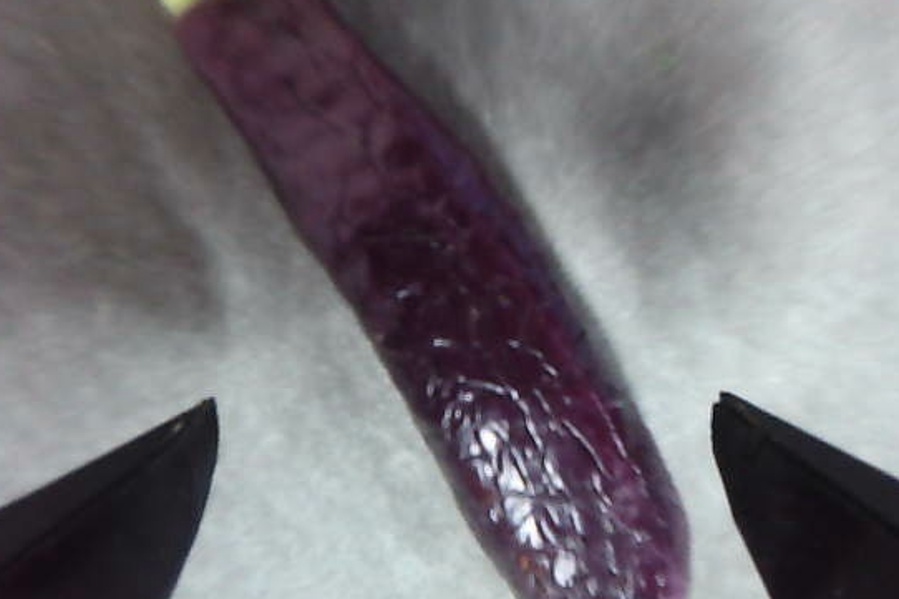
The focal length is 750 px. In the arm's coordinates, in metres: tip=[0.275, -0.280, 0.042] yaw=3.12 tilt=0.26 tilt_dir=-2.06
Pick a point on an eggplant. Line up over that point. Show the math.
Eggplant: pixel (456, 354)
Going straight down, the gripper lands at: (468, 421)
Error right in the image ≈ -0.002 m
Error up in the image ≈ 0.014 m
Image right, in the arm's axes = (cos(yaw), sin(yaw)) = (cos(3.12), sin(3.12)) = (-1.000, 0.022)
Image up, in the arm's axes = (-sin(yaw), cos(yaw)) = (-0.022, -1.000)
Move = error right · image right + error up · image up = -0.002 · (-1.000, 0.022) + 0.014 · (-0.022, -1.000) = (0.002, -0.014) m
New position = tip + move = (0.275, -0.280) + (0.002, -0.014) = (0.277, -0.294) m
Length of the move = √(0.002² + (-0.014)²) = 0.014 m
Lined up already (within 0.02 m)? 0.014 < 0.02, so yes
